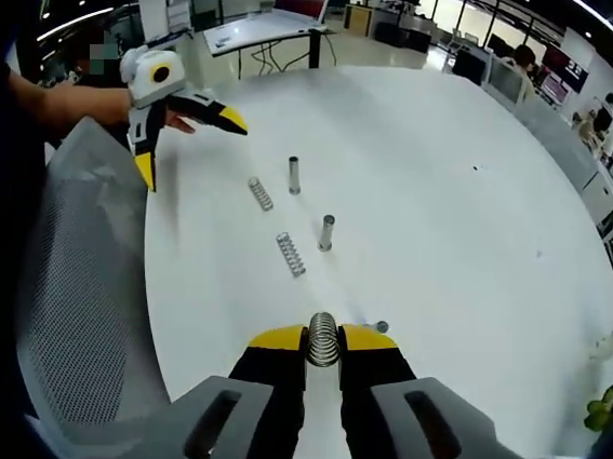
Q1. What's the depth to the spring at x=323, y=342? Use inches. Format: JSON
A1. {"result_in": 4.3}

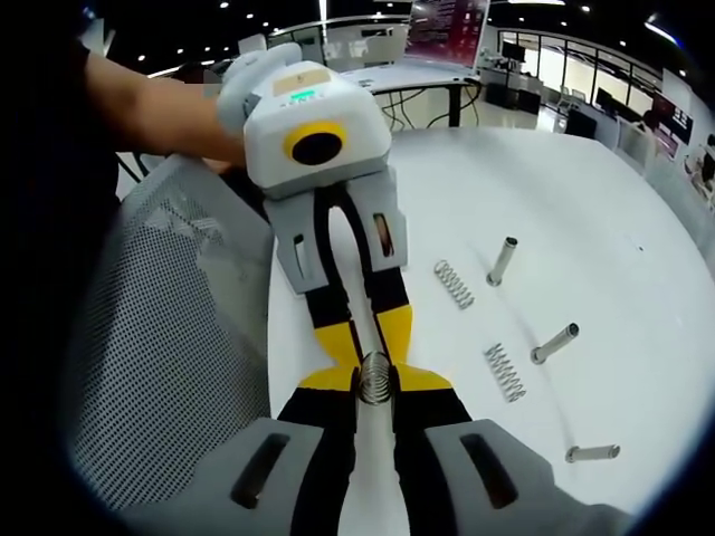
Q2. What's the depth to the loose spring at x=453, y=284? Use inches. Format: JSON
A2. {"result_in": 8.3}

